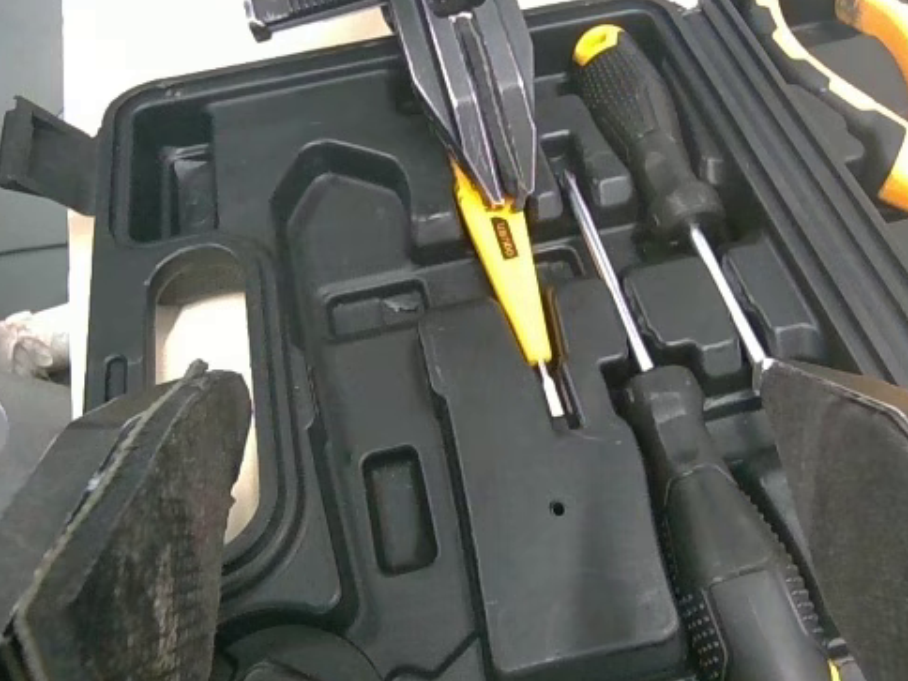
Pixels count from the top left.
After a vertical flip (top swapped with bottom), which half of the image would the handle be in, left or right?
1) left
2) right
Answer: 2
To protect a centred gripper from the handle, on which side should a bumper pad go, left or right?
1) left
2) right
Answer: 2
